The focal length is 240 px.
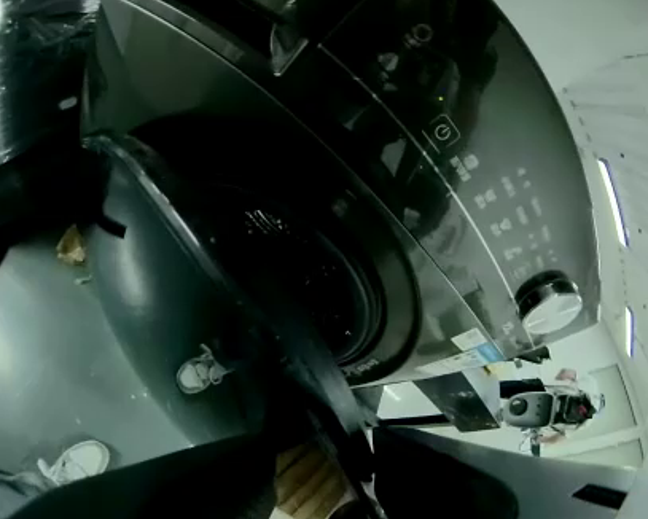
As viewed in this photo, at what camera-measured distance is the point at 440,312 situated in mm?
223

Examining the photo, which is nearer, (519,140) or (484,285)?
(519,140)

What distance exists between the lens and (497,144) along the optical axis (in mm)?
128

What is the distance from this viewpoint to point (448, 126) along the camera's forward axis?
0.131 metres

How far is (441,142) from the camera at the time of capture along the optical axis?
13.7 cm

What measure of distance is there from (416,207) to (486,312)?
5.30 inches

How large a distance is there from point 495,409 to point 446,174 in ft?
2.620

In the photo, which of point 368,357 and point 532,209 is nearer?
point 532,209

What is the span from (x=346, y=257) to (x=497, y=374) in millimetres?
850

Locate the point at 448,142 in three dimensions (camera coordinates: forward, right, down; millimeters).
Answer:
(136, 74, -74)

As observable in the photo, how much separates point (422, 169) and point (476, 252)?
8.0 cm

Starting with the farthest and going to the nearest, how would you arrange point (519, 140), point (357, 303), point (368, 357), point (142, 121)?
point (368, 357) → point (357, 303) → point (142, 121) → point (519, 140)

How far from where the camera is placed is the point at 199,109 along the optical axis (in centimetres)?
15.7

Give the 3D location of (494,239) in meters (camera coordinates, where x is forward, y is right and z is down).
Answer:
(0.164, 0.128, -0.020)

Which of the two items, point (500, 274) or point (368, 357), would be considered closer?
point (500, 274)

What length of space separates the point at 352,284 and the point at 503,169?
163 millimetres

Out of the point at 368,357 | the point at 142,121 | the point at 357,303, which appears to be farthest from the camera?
the point at 368,357

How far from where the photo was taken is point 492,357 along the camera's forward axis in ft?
0.831

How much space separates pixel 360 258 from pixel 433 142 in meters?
0.110

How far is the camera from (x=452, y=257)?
183 millimetres

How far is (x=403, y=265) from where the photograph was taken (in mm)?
202

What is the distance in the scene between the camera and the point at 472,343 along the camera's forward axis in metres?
0.240

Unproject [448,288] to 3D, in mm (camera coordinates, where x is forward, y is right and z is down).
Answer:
(203, 112, 23)
